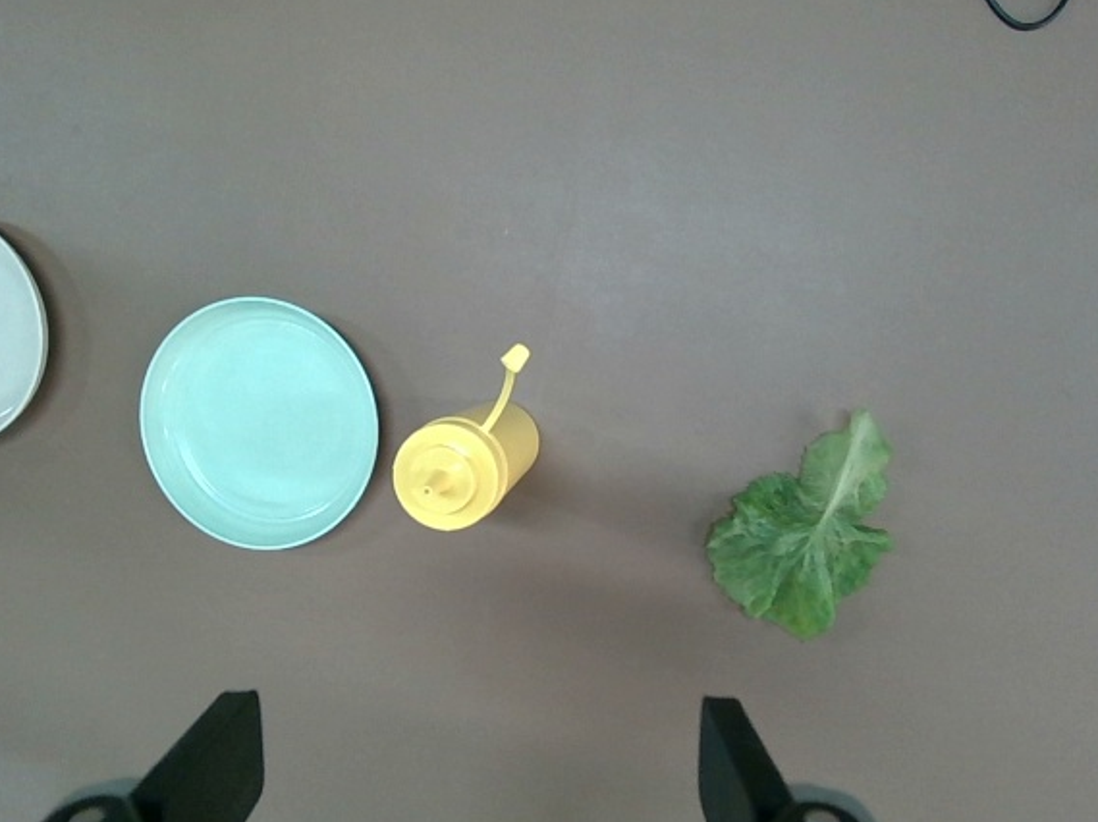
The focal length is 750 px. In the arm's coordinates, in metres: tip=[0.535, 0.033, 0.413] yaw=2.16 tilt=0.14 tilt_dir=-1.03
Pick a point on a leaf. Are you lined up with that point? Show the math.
Leaf: pixel (792, 550)
Where the gripper would land: (595, 462)
Offset right in the picture: about 0.145 m
Offset up in the picture: about -0.062 m
Picture right, in the arm's axes = (cos(yaw), sin(yaw)) = (cos(2.16), sin(2.16)) = (-0.556, 0.831)
Picture up, in the arm's axes = (-sin(yaw), cos(yaw)) = (-0.831, -0.556)
Move = offset right * picture right + offset up * picture up = 0.145 * (-0.556, 0.831) + (-0.062) * (-0.831, -0.556) = (-0.029, 0.155) m
Target = tip + move = (0.535, 0.033) + (-0.029, 0.155) = (0.506, 0.188) m
Distance to move = sqrt((-0.029)^2 + 0.155^2) = 0.158 m
Lined up (within 0.02 m)? 0.158 >= 0.02, so no
